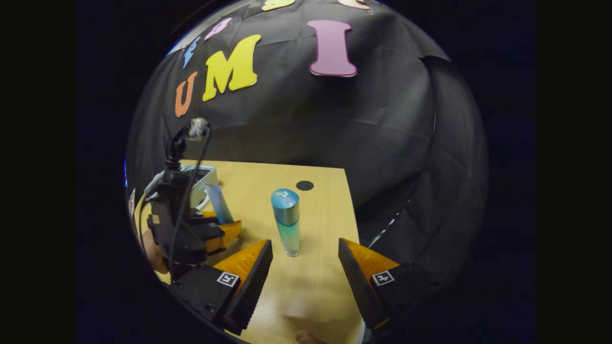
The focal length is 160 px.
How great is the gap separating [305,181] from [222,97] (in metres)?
0.587

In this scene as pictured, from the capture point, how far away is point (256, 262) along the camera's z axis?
102 mm

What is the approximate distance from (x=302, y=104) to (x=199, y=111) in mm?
534

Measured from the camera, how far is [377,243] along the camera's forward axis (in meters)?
0.952

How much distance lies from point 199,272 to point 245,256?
0.153 ft

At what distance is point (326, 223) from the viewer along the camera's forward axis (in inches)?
15.26

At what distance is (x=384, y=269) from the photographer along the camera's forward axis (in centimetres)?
8.5

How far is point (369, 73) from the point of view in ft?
1.383

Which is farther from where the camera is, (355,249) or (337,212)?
(337,212)

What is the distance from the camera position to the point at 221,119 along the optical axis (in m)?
0.605

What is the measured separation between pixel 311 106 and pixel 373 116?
0.254 meters

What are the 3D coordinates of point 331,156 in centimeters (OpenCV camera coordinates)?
(11.6, -14.7, 65.7)

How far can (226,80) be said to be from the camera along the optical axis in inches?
19.08

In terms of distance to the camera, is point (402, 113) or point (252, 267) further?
point (402, 113)

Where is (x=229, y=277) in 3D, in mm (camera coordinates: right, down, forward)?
(-44, 61, 69)

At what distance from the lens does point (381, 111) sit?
509mm

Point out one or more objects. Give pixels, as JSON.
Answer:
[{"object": "bottle", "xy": [287, 222]}]

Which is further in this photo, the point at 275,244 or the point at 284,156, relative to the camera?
the point at 284,156
